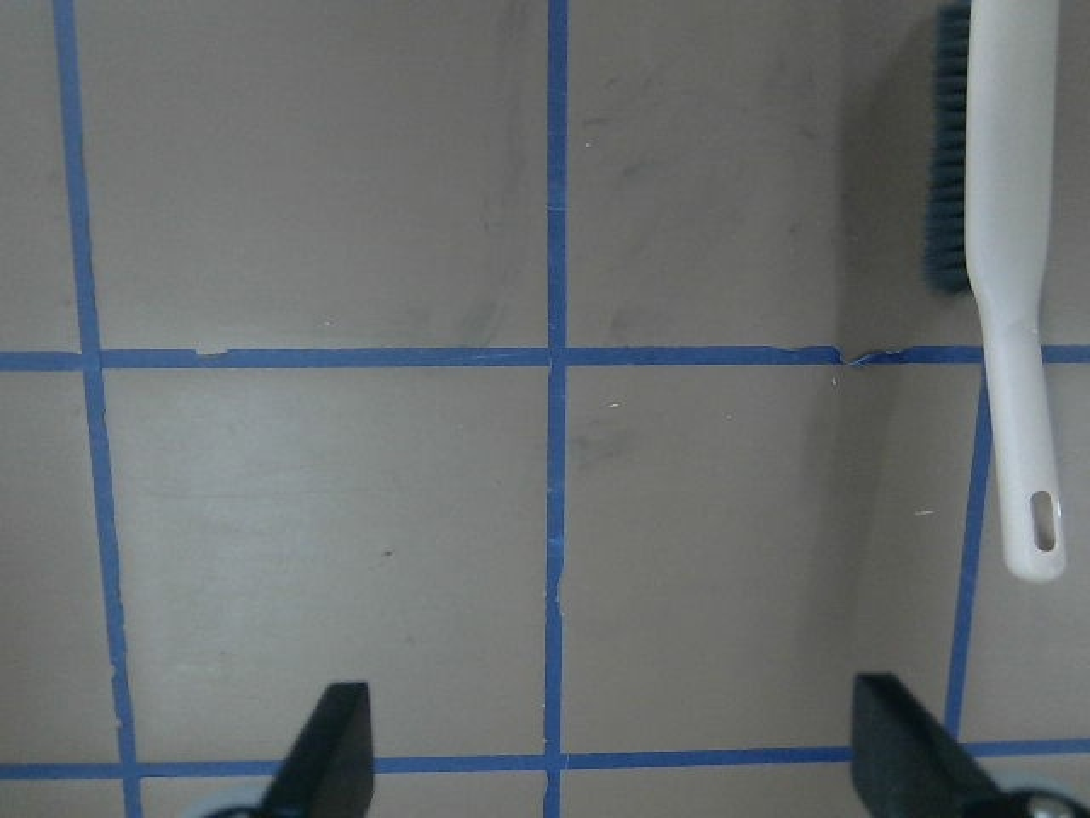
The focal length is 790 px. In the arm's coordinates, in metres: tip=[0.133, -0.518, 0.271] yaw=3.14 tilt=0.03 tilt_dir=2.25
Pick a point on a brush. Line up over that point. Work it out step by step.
Brush: pixel (1005, 254)
Spot straight below the gripper: (563, 458)
Offset right in the picture ≈ 0.207 m
Offset up in the picture ≈ 0.101 m
Picture right, in the arm's axes = (cos(yaw), sin(yaw)) = (cos(3.14), sin(3.14)) = (-1.000, 0.002)
Picture up, in the arm's axes = (-sin(yaw), cos(yaw)) = (-0.002, -1.000)
Move = offset right × picture right + offset up × picture up = 0.207 × (-1.000, 0.002) + 0.101 × (-0.002, -1.000) = (-0.207, -0.101) m
New position = tip + move = (0.133, -0.518) + (-0.207, -0.101) = (-0.074, -0.619) m
Distance to move = √((-0.207)² + (-0.101)²) = 0.230 m
Lined up before moving (within 0.02 m)? 0.230 ≥ 0.02, so no
